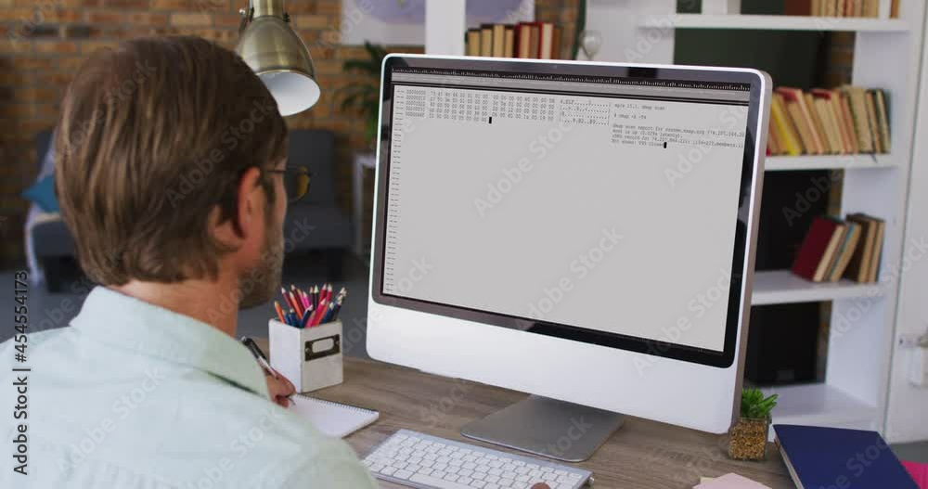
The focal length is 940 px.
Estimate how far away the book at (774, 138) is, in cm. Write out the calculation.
Endpoints: (772, 119), (772, 155)
Physical size ~ 11.7 cm
Size in pixels = 155 - 119 = 36 px
Distance from the camera = focal length * physical size / size in pixels = 940 * 11.7 / 36 = 305.5 cm
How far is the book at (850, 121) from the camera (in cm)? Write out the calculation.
Endpoints: (844, 90), (853, 153)
Physical size ~ 20.5 cm
Size in pixels = sqrt((853 - 844)**2 + (153 - 90)**2) = 64 px
Distance from the camera = focal length * physical size / size in pixels = 940 * 20.5 / 64 = 301.1 cm
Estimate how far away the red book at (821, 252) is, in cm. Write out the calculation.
Endpoints: (832, 218), (803, 279)
Physical size ~ 22.8 cm
Size in pixels = sqrt((832 - 803)**2 + (279 - 218)**2) = 68 px
Distance from the camera = focal length * physical size / size in pixels = 940 * 22.8 / 68 = 315.2 cm
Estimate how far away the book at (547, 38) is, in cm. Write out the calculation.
Endpoints: (547, 22), (546, 59)
Physical size ~ 11.4 cm
Size in pixels = sqrt((547 - 546)**2 + (59 - 22)**2) = 37 px
Distance from the camera = focal length * physical size / size in pixels = 940 * 11.4 / 37 = 289.6 cm
